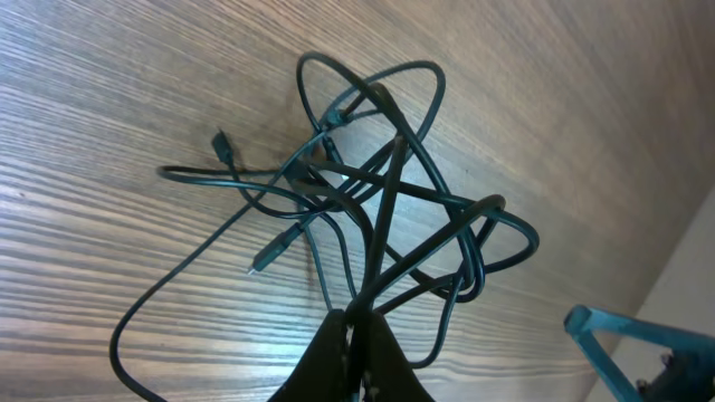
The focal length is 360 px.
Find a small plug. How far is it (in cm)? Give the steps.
Location: (284, 239)
Edge pixels: (248, 272), (299, 226)
Size in the image = √((299 − 248)² + (272 − 226)²) = 69 px
Physical size ≈ 5.2 cm
Depth = focal length × physical size / size in the image = 360 × 5.2 / 69 = 27.1 cm
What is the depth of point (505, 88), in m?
0.341
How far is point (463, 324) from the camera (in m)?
0.444
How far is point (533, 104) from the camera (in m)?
0.369
